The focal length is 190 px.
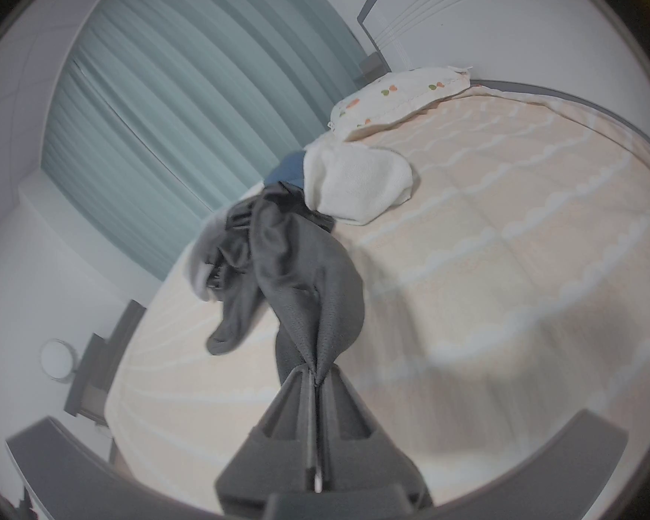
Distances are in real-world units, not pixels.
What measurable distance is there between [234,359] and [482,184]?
383mm

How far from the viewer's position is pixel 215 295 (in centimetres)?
36.0

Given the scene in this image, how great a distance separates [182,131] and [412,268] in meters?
1.774

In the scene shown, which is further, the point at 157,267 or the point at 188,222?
the point at 157,267

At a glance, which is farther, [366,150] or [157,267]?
[157,267]

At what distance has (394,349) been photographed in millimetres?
136

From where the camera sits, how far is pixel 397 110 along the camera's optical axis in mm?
412

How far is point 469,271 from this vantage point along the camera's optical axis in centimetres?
13.8

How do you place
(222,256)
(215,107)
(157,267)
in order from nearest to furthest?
1. (222,256)
2. (215,107)
3. (157,267)

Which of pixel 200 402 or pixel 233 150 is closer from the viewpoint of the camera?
pixel 200 402

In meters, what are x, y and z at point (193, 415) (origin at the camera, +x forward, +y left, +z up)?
(0.196, 0.190, -0.230)

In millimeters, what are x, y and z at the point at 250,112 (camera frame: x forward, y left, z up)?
(1087, 500, 1026)

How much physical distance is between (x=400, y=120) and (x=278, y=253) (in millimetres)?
489

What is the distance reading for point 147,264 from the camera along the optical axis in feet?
6.563

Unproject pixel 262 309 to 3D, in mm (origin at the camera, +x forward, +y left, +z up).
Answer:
(265, 90, -71)

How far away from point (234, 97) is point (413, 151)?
137.9cm

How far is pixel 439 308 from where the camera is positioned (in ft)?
0.444

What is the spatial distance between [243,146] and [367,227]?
1438 millimetres

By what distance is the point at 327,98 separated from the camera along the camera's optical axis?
1077mm

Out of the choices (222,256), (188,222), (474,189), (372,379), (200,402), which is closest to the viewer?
(372,379)

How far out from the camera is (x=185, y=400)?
8.97 inches

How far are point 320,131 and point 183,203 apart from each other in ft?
4.480

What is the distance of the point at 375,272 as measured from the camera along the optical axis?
19.4 cm
